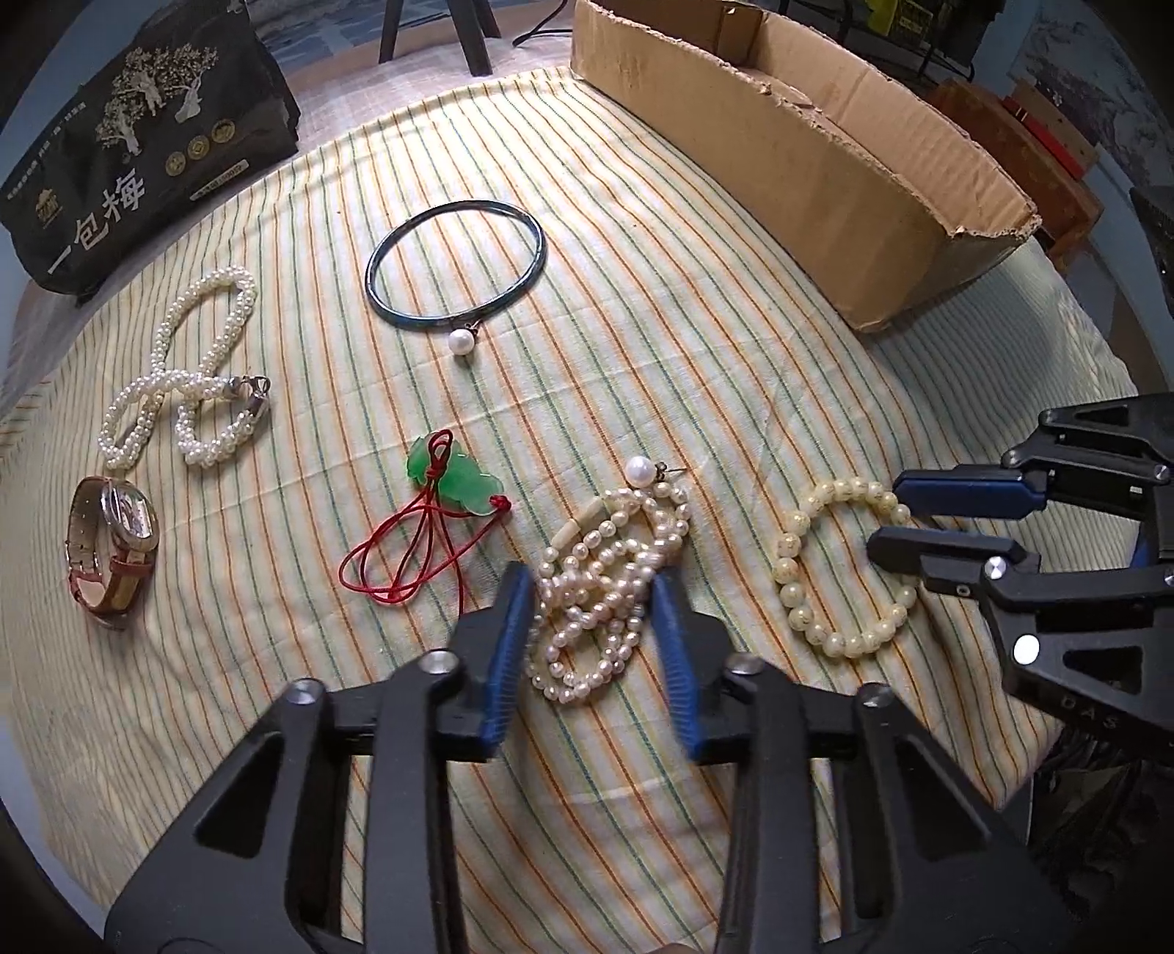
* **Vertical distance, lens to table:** 12.3cm
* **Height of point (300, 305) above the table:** 0.0cm
